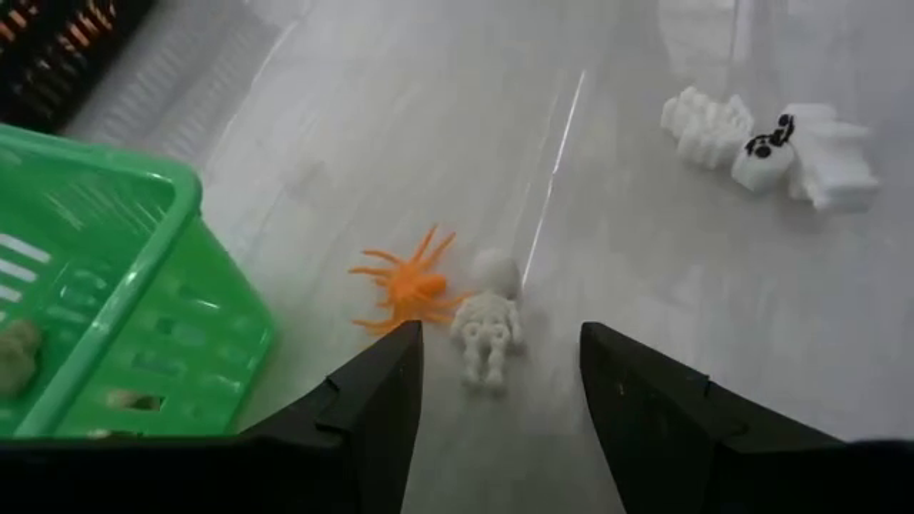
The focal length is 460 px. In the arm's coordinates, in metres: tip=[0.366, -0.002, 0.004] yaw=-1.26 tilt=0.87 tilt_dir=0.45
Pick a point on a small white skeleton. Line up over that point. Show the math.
Small white skeleton: at (487, 323)
Where the gripper would land: (504, 343)
Error right in the picture ≈ -0.004 m
Error up in the picture ≈ 0.005 m
Picture right, in the arm's axes = (cos(yaw), sin(yaw)) = (cos(-1.26), sin(-1.26)) = (0.306, -0.952)
Picture up, in the arm's axes = (-sin(yaw), cos(yaw)) = (0.952, 0.306)
Move = error right × picture right + error up × picture up = -0.004 × (0.306, -0.952) + 0.005 × (0.952, 0.306) = (0.004, 0.005) m
Goal = tip + move = (0.366, -0.002) + (0.004, 0.005) = (0.370, 0.003) m
Length of the move = √(0.004² + 0.005²) = 0.006 m
Lined up before moving (within 0.02 m)? 0.006 < 0.02, so yes
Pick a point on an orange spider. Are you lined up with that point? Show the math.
Orange spider: at (412, 284)
Where the gripper would land: (504, 343)
Error right in the picture ≈ -0.025 m
Error up in the picture ≈ 0.018 m
Picture right, in the arm's axes = (cos(yaw), sin(yaw)) = (cos(-1.26), sin(-1.26)) = (0.306, -0.952)
Picture up, in the arm's axes = (-sin(yaw), cos(yaw)) = (0.952, 0.306)
Move = error right × picture right + error up × picture up = -0.025 × (0.306, -0.952) + 0.018 × (0.952, 0.306) = (0.009, 0.029) m
Goal = tip + move = (0.366, -0.002) + (0.009, 0.029) = (0.375, 0.027) m
Length of the move = √(0.009² + 0.029²) = 0.030 m
Lined up (within 0.02 m)? 0.030 ≥ 0.02, so no
